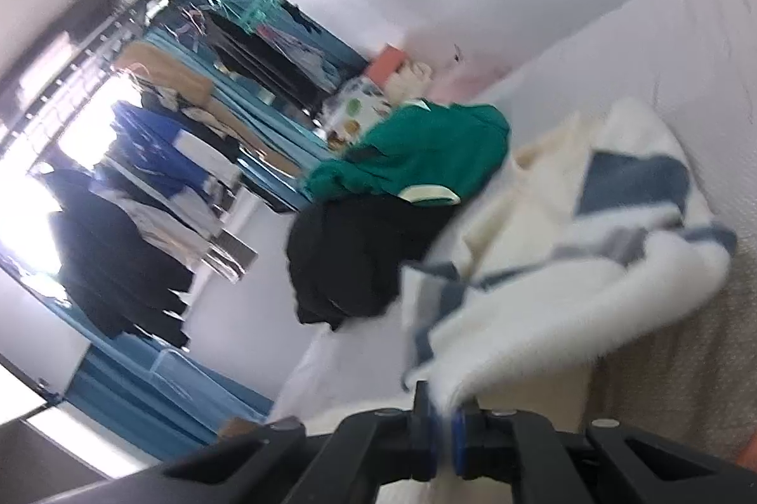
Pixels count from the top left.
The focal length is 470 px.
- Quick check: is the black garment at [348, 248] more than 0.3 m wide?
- Nope
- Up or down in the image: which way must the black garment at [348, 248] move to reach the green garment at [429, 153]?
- Up
